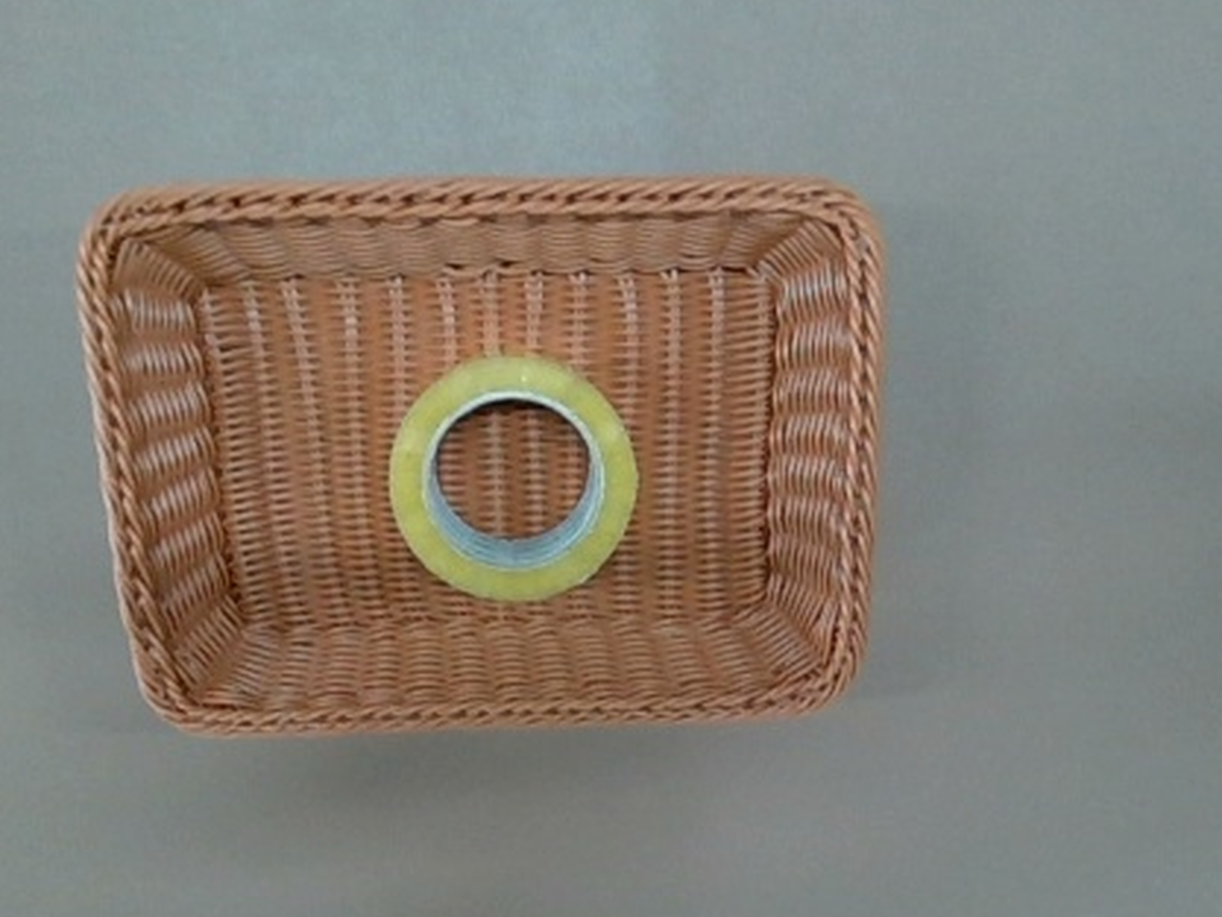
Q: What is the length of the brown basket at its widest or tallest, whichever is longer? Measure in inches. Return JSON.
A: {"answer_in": 13.4}
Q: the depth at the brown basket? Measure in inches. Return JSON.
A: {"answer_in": 21.0}
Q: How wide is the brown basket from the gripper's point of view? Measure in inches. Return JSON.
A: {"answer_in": 9.4}
